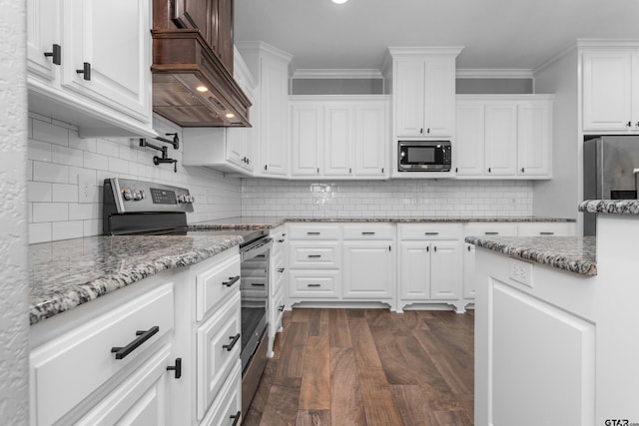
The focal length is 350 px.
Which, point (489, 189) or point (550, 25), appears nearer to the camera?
point (550, 25)

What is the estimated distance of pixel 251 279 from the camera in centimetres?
190

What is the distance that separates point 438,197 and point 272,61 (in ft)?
7.85

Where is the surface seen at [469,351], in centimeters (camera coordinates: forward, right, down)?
(250, 107, 99)

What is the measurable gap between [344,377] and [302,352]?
1.51ft

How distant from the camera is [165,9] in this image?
1.47 metres

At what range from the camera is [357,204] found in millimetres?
4156

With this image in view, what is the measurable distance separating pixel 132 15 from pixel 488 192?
3.95 meters

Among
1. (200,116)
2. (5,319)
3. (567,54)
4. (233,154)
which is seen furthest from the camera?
(567,54)

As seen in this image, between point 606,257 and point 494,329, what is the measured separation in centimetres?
63

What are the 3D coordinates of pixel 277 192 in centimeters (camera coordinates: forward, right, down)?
(413, -50, -25)

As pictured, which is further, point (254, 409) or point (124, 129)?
point (254, 409)

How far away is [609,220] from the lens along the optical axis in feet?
2.82

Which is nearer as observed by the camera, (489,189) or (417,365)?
(417,365)

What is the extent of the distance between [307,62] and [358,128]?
3.04 ft

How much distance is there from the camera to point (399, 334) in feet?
9.32

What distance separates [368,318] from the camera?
3277mm

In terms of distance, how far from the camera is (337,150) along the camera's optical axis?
3.85 meters

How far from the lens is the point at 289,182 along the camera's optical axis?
163 inches

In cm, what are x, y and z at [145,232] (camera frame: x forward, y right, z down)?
(174, -86, 10)

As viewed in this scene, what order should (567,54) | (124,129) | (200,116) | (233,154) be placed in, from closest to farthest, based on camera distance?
(124,129), (200,116), (233,154), (567,54)

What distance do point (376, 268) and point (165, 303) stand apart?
284 cm

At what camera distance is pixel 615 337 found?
2.75 ft
